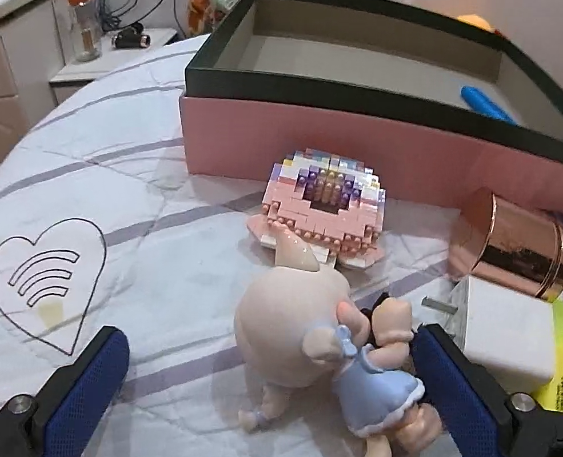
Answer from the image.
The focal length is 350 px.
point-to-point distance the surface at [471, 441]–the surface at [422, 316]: 7.4 cm
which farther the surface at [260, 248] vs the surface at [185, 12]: the surface at [185, 12]
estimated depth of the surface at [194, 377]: 11.1 cm
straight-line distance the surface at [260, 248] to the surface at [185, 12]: 118.9 cm
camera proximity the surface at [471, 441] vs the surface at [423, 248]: the surface at [471, 441]
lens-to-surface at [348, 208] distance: 14.4 cm
